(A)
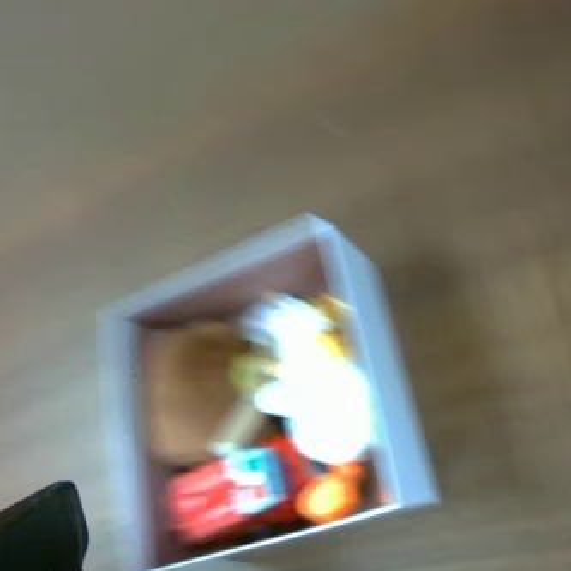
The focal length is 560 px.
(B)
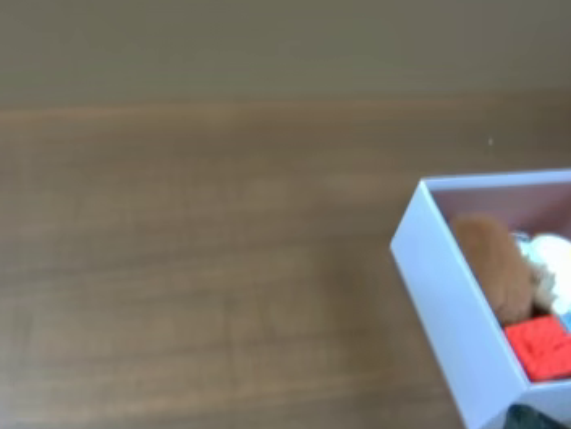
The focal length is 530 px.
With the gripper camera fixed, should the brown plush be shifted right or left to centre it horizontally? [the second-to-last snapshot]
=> Right.
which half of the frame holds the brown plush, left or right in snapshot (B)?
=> Right.
